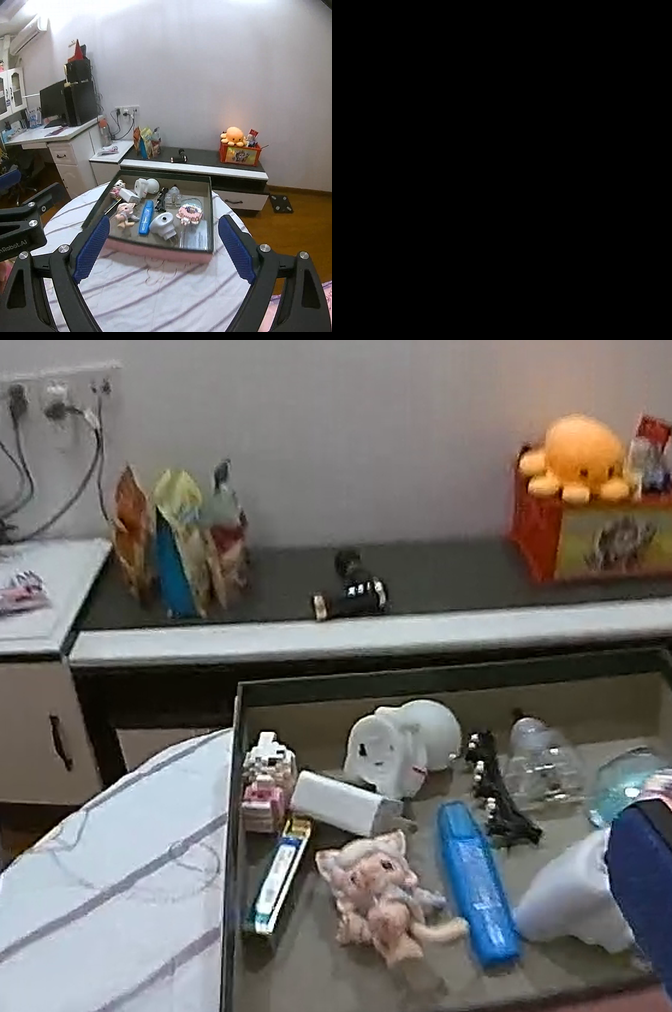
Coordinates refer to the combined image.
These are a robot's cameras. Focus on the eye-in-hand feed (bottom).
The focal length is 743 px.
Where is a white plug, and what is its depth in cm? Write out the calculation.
Pixel: (346, 801)
Opposite edges: (292, 788), (397, 824)
Size in pixels = √((397 − 292)² + (824 − 788)²) = 111 px
True size ≈ 5.8 cm
Depth = focal length × true size / size in pixels = 743 × 5.8 / 111 = 38.8 cm
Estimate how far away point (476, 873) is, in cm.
35.1
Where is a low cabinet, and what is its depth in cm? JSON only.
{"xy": [413, 620], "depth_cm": 118.9}
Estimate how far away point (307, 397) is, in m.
1.327
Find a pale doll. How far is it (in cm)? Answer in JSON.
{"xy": [382, 891], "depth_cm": 31.3}
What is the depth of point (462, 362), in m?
1.294
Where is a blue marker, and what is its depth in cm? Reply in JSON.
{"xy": [478, 885], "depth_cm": 34.6}
